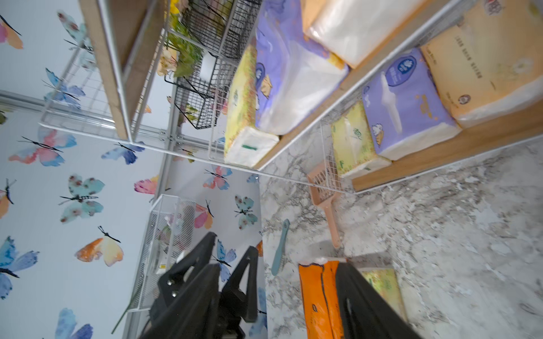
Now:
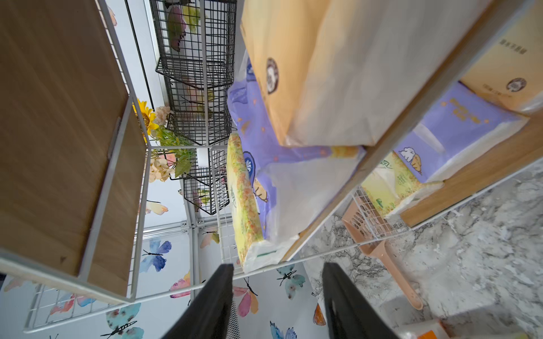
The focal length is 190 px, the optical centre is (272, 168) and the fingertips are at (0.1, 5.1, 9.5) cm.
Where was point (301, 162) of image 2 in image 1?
[310, 53]
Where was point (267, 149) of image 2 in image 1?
[292, 34]
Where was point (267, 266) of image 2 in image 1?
[243, 166]
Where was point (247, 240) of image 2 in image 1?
[242, 125]
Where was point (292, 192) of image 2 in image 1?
[293, 79]
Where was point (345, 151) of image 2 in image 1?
[337, 61]
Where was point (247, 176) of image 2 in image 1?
[254, 82]
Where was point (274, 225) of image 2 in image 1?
[270, 110]
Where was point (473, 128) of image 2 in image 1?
[426, 121]
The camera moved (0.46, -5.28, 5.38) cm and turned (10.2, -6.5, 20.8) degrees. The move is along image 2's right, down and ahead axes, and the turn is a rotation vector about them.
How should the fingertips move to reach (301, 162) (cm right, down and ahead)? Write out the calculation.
In image 1: (310, 53)
Lens distortion: small, but non-square pixels can throw off triangulation
Estimated depth ≈ 7.9 cm
Right of the camera = (x - centre x) × depth / focal length = (301 - 272) × 7.9 / 190 = 1.2 cm
Down from the camera = (y - centre y) × depth / focal length = (162 - 168) × 7.9 / 190 = -0.2 cm
From the fingertips = (right, down, depth) - fingertips = (1.2, -0.2, 7.9) - (0.1, 5.1, 9.5) = (1.1, -5.3, -1.6) cm
Between the fingers? no
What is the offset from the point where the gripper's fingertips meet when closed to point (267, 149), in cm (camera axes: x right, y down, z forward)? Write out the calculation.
In image 1: (292, 34)
Lens distortion: small, but non-square pixels can throw off triangulation
Estimated depth ≈ 7.9 cm
Right of the camera = (x - centre x) × depth / focal length = (267 - 272) × 7.9 / 190 = -0.2 cm
Down from the camera = (y - centre y) × depth / focal length = (149 - 168) × 7.9 / 190 = -0.8 cm
From the fingertips = (right, down, depth) - fingertips = (-0.2, -0.8, 7.9) - (0.1, 5.1, 9.5) = (-0.3, -5.9, -1.6) cm
Between the fingers? no
